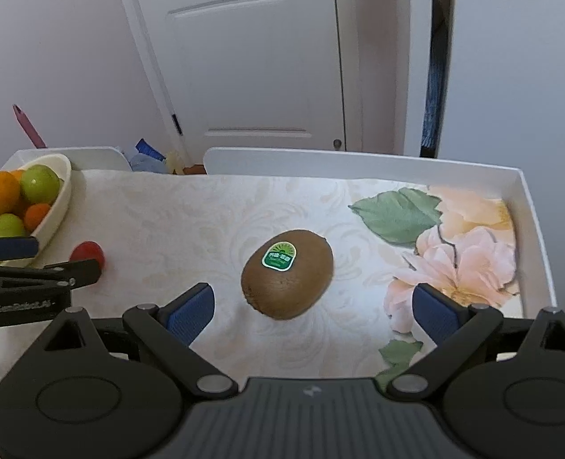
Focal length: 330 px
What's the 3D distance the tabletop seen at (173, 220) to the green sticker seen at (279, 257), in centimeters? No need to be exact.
Around 13 cm.
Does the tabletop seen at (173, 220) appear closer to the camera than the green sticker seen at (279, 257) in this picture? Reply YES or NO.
NO.
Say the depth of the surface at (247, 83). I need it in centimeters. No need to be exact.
Around 118 cm.
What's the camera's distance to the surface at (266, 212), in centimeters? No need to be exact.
Around 27 cm.
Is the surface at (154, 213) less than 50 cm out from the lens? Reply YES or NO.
YES.
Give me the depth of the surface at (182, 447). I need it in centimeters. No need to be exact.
Around 4 cm.
